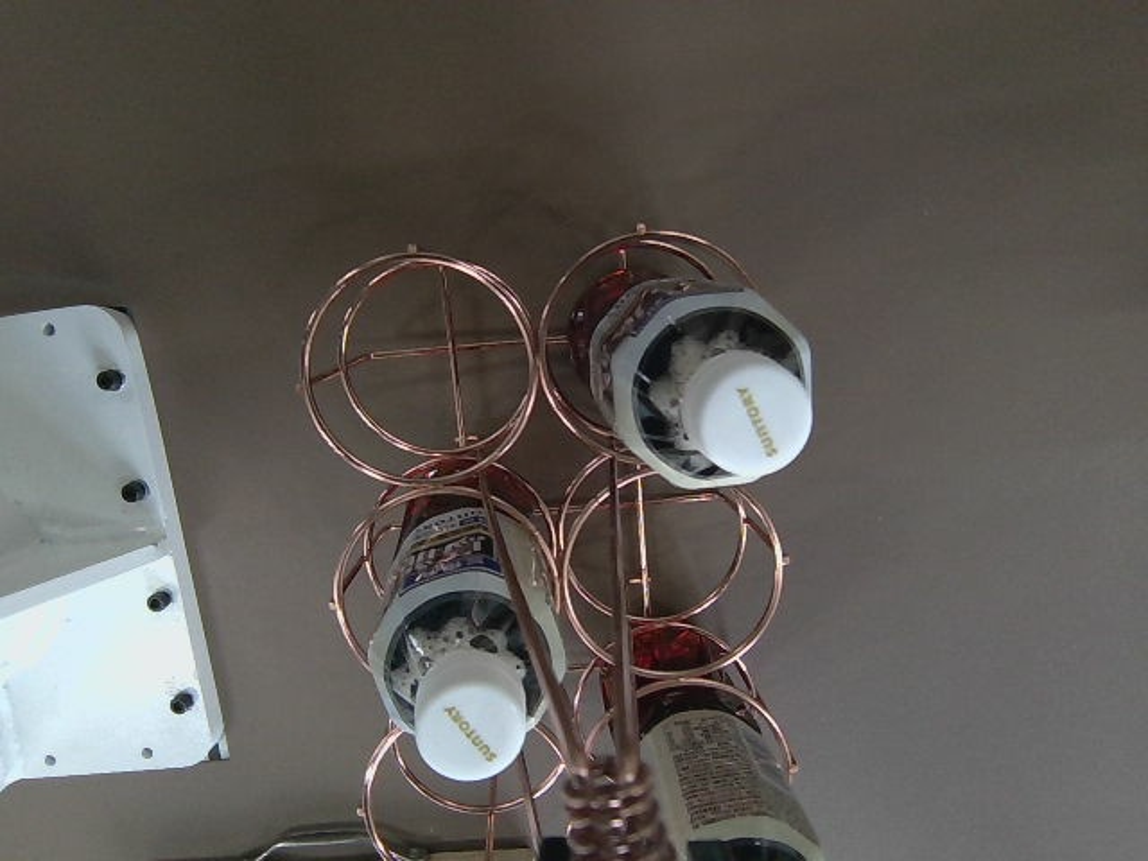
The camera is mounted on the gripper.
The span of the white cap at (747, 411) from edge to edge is 3.8 centimetres.
